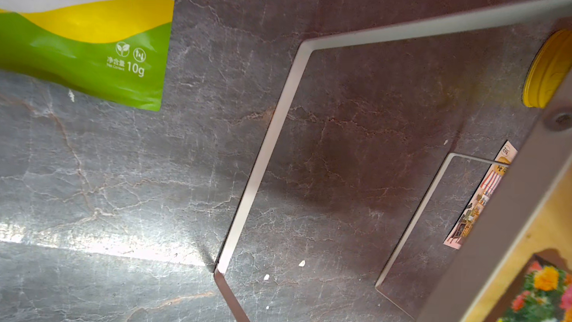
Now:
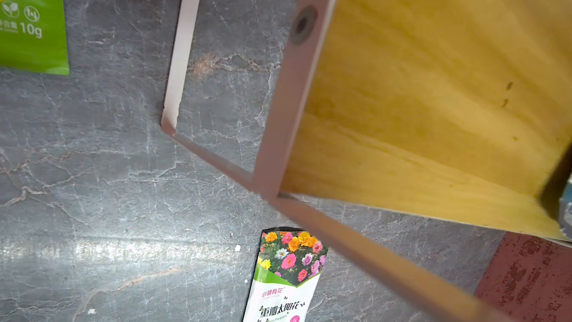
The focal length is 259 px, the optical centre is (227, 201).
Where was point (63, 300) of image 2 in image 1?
[107, 315]
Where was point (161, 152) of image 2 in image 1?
[220, 186]
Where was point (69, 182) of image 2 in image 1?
[137, 207]
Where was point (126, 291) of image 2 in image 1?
[164, 310]
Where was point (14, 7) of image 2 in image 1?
[126, 47]
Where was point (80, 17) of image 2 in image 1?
[178, 61]
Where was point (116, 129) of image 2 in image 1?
[187, 163]
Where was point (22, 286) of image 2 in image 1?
[74, 299]
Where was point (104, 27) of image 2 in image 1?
[196, 72]
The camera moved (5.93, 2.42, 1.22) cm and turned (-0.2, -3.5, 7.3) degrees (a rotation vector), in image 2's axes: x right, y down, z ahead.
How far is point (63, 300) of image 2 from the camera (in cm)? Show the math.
Match in image 1: (107, 315)
Lens distortion: small, but non-square pixels can throw off triangulation
Depth by eye ≈ 21.4 cm
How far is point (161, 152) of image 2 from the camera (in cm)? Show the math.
Match in image 1: (220, 186)
Lens distortion: small
Without the rotation = (220, 186) rotated by (0.2, 3.5, -7.3) degrees = (234, 185)
Disparity in x = 234 - 161 = 73 px
Pixels from centre = 234 - 227 = 7 px
Depth = (focal length × move right - pixels from centre × move ahead) / disparity = (259 × 5.93 - 7 × 1.22) / 73 = (1535.87 - 8.54) / 73 = 1527.33 / 73 = 20.9 cm
